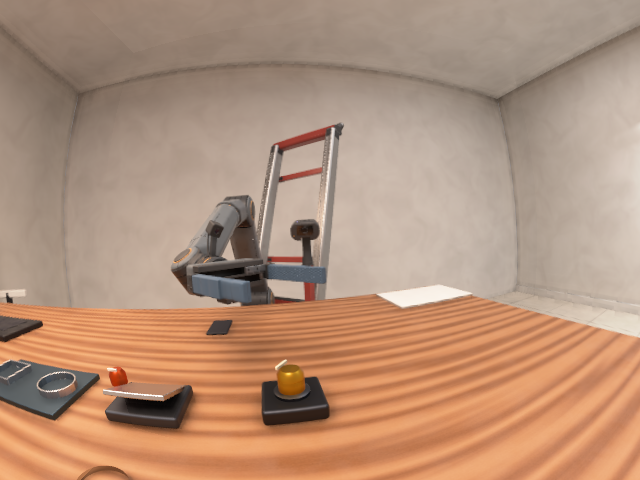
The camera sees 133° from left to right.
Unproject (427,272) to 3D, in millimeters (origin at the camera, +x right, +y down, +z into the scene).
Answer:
(1261, 381, 3064)

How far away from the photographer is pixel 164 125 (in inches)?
98.07

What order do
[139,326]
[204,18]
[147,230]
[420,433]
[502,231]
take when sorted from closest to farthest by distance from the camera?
[420,433] < [139,326] < [204,18] < [147,230] < [502,231]

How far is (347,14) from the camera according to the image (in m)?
1.929

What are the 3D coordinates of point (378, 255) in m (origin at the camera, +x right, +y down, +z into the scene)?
(0.633, 0.168, 2.942)

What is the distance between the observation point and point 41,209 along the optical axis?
1.834m

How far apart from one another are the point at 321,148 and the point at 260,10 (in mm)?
1555

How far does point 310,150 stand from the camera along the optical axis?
2796 millimetres

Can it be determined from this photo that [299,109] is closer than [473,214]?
Yes

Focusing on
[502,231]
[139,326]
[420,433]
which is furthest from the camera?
[502,231]

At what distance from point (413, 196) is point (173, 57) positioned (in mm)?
3127

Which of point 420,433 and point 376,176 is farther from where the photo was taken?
point 376,176

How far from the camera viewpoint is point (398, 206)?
2.986m

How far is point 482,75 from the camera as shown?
2.769 m

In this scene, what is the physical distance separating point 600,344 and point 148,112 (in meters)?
3.650

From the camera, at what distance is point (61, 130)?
2035mm

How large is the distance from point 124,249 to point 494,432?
10.402ft

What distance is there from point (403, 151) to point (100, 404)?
3282mm

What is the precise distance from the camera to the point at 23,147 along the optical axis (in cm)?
145.1

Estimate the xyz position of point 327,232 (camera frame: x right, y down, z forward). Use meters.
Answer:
(0.033, -0.033, 1.208)

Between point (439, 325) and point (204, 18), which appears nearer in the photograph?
point (439, 325)

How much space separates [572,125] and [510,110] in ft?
3.751

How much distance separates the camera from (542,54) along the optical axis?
1.977 m
